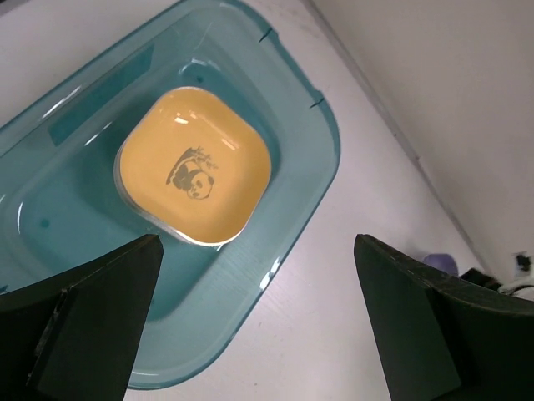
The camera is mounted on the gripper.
Depth-wise, along the approach, the plate located at [193, 166] lies in front of the fingers by 17.6 cm.
To line up with the plate located at [193, 166], the gripper must shift left.
